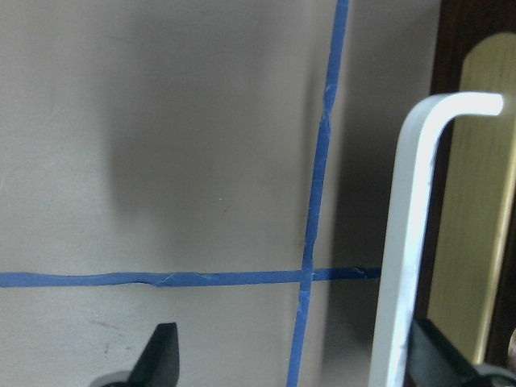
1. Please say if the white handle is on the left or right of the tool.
right
